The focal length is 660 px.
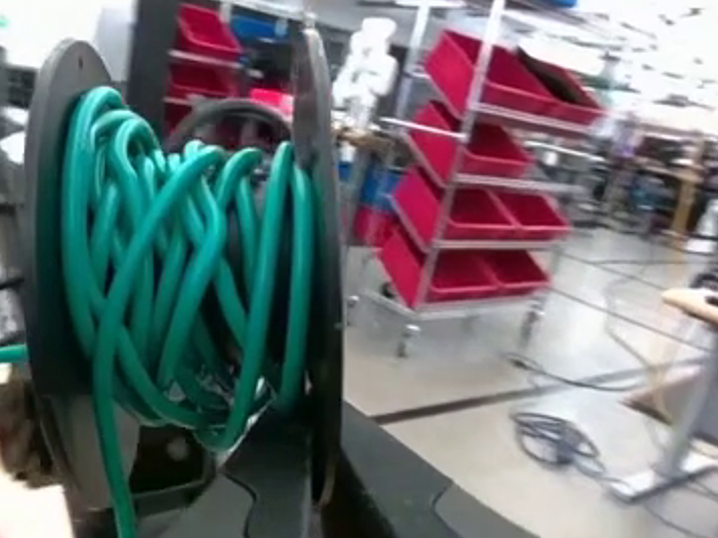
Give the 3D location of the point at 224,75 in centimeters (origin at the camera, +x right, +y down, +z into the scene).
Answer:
(-94.7, -135.0, 455.1)

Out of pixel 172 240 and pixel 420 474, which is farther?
pixel 172 240

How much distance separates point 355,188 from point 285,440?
360.9 centimetres

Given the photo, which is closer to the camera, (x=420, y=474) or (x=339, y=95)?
(x=420, y=474)

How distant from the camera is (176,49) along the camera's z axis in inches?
175.49

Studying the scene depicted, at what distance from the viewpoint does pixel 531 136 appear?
11.923 ft

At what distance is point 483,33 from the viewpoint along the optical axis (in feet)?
11.23

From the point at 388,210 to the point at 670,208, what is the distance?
3.13m

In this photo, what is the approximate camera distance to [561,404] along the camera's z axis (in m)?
3.19

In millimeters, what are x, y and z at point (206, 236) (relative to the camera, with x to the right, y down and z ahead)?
(-24, -5, 100)

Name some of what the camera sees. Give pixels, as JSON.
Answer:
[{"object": "black spool", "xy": [329, 246]}]

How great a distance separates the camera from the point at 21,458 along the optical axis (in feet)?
1.03

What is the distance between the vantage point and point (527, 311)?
429.8 cm

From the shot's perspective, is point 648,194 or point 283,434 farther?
point 648,194

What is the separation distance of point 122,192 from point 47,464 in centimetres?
27.6

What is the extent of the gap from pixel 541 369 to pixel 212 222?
364.9cm

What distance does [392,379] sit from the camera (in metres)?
2.99

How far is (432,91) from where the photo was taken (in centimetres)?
344.9
